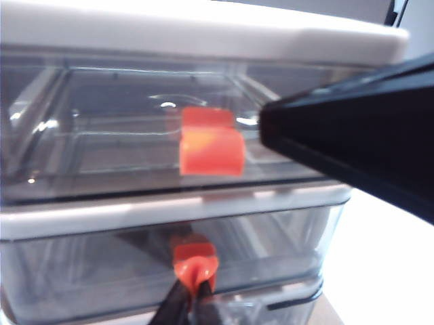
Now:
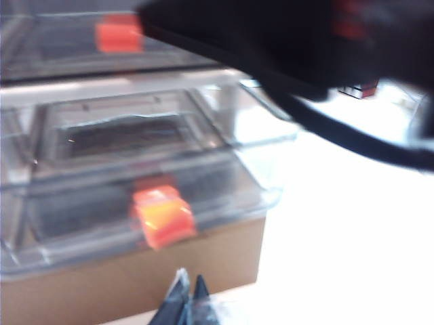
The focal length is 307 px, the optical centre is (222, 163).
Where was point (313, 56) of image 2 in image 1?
moved
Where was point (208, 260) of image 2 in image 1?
out of view
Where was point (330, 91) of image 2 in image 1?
moved
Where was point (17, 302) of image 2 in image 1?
out of view
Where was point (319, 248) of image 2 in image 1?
out of view
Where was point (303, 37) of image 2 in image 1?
moved
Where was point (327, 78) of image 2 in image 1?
moved
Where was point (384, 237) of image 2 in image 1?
out of view
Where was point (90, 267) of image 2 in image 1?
out of view
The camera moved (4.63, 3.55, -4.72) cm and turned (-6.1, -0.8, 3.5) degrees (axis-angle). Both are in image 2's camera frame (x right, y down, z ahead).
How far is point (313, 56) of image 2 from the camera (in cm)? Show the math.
In image 1: it moved, so can't triangulate
Depth by eye ~ 8.6 cm
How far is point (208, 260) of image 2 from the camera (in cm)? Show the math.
In image 1: out of view, so can't triangulate
Depth by eye ~ 24.0 cm
